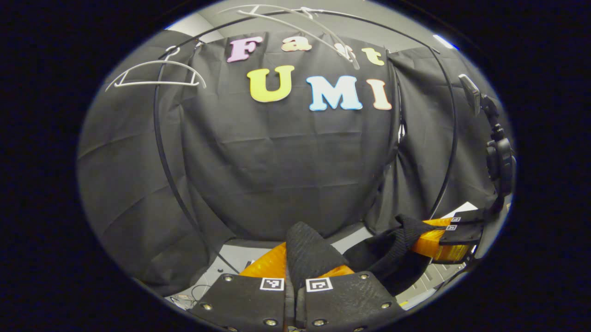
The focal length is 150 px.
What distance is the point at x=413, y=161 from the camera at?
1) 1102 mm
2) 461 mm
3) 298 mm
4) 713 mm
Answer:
4
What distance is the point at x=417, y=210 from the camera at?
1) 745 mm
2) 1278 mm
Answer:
1
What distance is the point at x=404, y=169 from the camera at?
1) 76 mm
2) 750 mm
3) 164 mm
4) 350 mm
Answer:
2
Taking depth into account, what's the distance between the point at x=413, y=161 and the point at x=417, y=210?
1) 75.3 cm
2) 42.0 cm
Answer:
2
